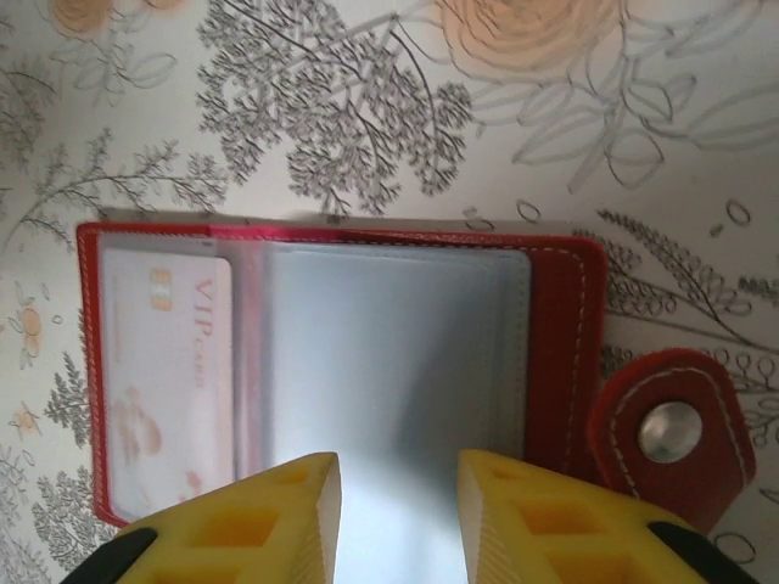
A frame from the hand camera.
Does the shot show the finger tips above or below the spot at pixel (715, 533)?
Above.
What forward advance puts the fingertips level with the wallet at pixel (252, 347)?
3.6 cm.
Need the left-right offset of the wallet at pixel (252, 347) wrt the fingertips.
Left 3.7 cm.
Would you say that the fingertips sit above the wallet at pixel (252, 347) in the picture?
No.
